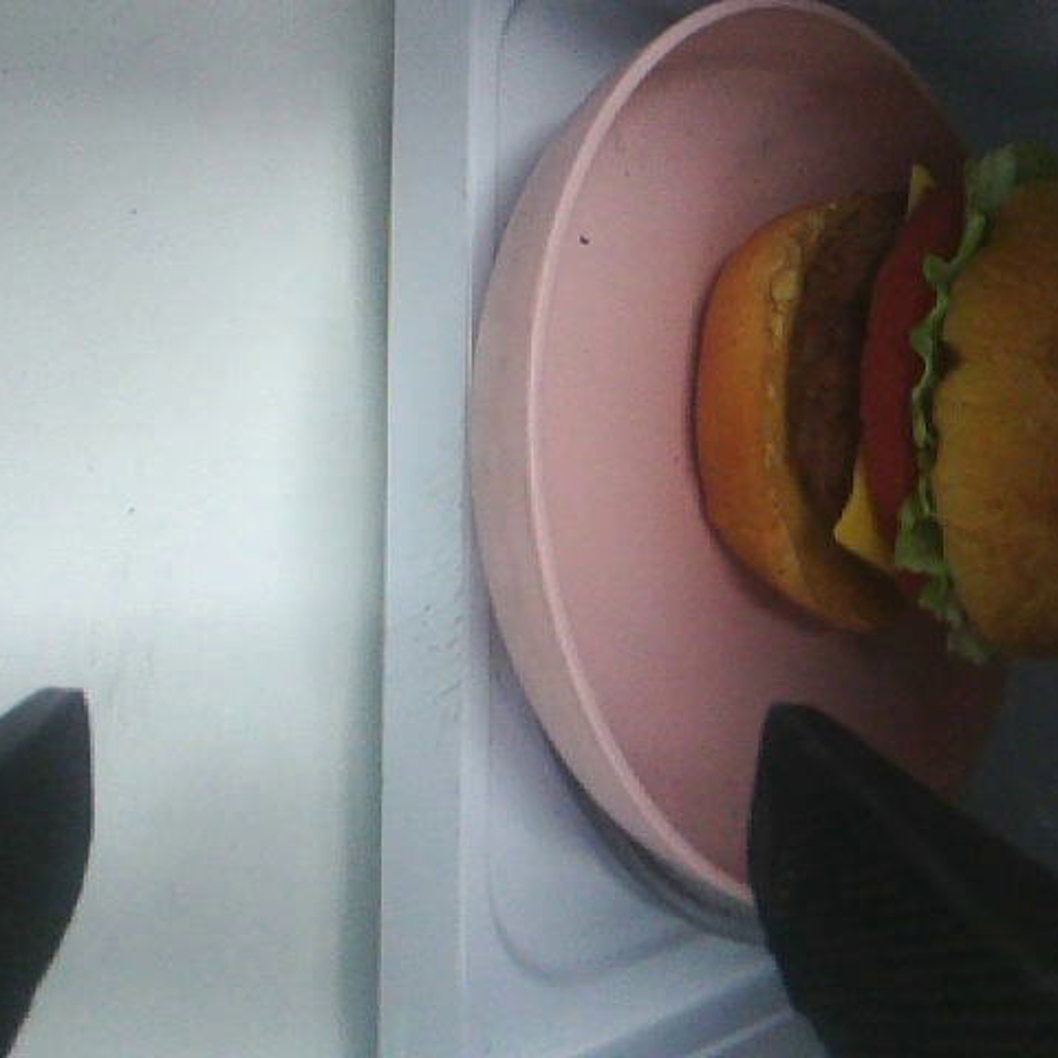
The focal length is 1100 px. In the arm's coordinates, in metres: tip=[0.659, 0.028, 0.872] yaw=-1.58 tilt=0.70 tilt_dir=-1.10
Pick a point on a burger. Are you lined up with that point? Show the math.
Burger: at (922, 422)
Going straight down, the gripper lands at: (42, 614)
Gap right in the picture ≈ 0.145 m
Gap up in the picture ≈ 0.039 m
Picture right, in the arm's axes = (cos(yaw), sin(yaw)) = (cos(-1.58), sin(-1.58)) = (-0.009, -1.000)
Picture up, in the arm's axes = (-sin(yaw), cos(yaw)) = (1.000, -0.009)
Move = gap right × picture right + gap up × picture up = 0.145 × (-0.009, -1.000) + 0.039 × (1.000, -0.009) = (0.038, -0.145) m
Goal = tip + move = (0.659, 0.028) + (0.038, -0.145) = (0.697, -0.117) m
Distance to move = √(0.038² + (-0.145)²) = 0.150 m
Lined up (within 0.02 m)? 0.150 ≥ 0.02, so no
